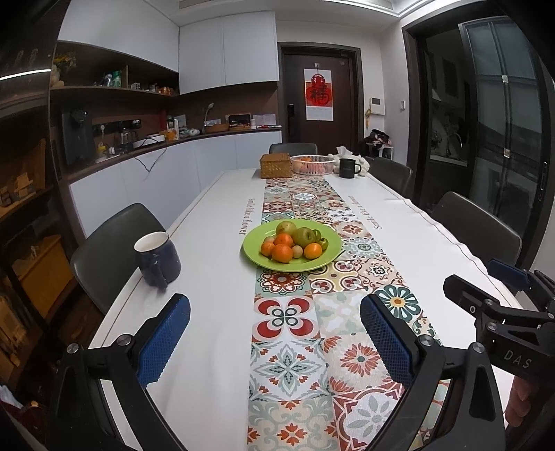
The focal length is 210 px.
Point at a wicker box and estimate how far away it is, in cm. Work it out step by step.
Location: (274, 165)
Edges: (260, 166), (290, 165)
Size in pixels = sqrt((290 - 260)^2 + (166 - 165)^2) = 30 px
Actual size ≈ 15.2 cm
Depth = focal length * actual size / size in pixels = 210 * 15.2 / 30 = 106.4 cm
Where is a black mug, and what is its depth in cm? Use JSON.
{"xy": [159, 263], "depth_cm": 35.6}
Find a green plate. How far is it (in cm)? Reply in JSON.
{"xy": [253, 240], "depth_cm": 49.8}
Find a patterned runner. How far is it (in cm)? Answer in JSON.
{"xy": [322, 389], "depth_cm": 20.7}
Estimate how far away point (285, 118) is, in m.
2.167
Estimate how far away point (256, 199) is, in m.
0.795
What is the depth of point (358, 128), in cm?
214.5
